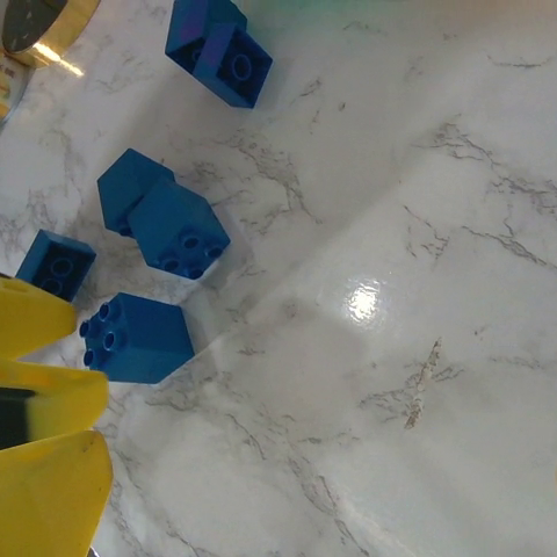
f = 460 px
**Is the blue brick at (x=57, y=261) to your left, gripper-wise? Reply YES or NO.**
YES

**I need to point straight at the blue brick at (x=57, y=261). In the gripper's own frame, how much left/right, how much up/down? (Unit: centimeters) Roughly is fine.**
left by 18 cm; down by 4 cm

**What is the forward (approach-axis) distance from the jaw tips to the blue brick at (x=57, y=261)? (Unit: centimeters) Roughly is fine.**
20 cm

